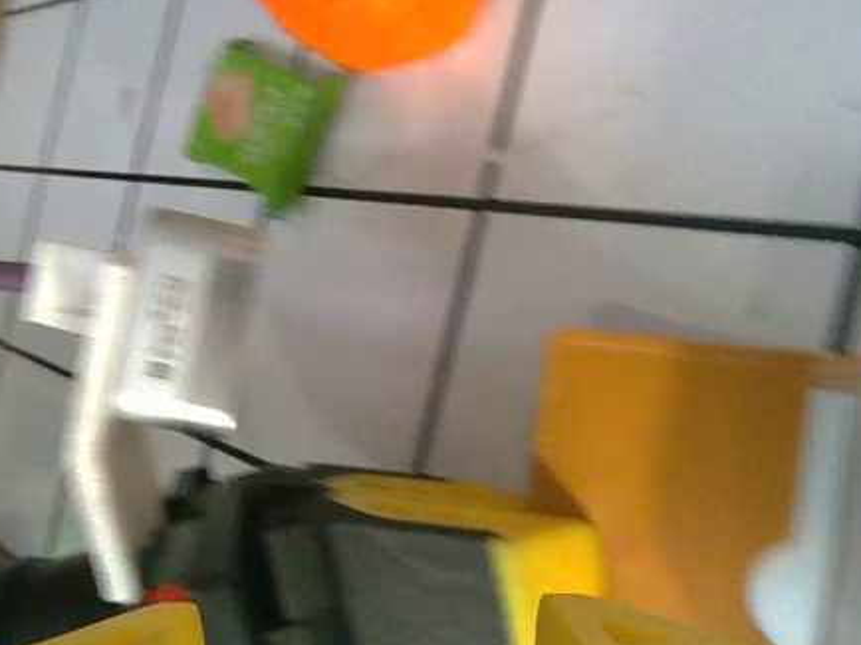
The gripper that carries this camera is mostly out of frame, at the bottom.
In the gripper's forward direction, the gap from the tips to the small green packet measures 225 millimeters.
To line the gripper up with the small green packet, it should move 34 millimeters left and 22 millimeters up.
